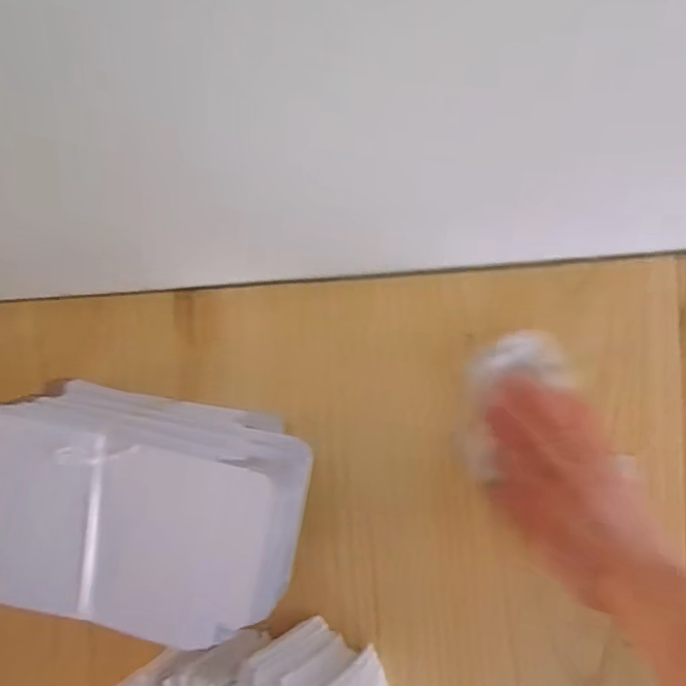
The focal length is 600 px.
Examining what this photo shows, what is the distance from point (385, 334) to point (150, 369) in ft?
0.605

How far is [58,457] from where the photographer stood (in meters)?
0.312

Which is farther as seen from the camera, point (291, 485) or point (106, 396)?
point (106, 396)

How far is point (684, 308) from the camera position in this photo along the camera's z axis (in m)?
0.413

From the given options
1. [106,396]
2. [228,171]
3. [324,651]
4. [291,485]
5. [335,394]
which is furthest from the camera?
[228,171]

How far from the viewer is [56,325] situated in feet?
1.569

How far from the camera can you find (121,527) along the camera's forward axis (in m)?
0.318

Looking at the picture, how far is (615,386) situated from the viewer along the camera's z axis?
16.08 inches

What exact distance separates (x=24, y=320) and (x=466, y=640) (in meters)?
0.411

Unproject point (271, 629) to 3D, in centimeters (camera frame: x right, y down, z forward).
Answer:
(-5.0, 20.1, 39.8)

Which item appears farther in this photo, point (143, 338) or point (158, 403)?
point (143, 338)

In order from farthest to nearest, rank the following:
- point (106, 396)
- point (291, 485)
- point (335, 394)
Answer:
1. point (335, 394)
2. point (106, 396)
3. point (291, 485)

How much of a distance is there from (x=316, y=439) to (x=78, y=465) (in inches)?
6.72

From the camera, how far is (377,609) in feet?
1.325

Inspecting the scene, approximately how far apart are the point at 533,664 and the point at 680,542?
0.131 meters

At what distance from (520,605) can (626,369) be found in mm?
180

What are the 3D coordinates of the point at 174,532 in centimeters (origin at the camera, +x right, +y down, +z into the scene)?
(-9.0, 10.2, 31.1)

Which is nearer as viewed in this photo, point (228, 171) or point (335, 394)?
point (335, 394)

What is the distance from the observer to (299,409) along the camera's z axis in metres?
0.443

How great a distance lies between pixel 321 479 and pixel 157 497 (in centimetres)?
14.4

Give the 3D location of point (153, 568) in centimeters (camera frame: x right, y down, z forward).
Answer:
(-10.2, 12.2, 31.3)

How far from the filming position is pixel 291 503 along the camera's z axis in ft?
1.015

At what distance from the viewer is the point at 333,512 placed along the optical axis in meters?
0.423
